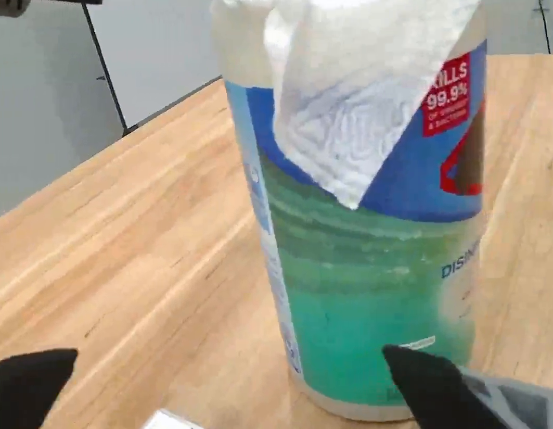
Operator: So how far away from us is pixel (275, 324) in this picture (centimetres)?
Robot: 34.1 centimetres.
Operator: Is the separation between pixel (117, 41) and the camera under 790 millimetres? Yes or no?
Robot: No.
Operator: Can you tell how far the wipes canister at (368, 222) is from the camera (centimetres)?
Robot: 19.4 centimetres.
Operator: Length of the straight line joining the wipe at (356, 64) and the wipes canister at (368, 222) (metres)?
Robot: 0.064 metres.
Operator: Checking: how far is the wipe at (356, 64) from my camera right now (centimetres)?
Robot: 15.2 centimetres.
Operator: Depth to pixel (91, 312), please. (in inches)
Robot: 15.1 inches.
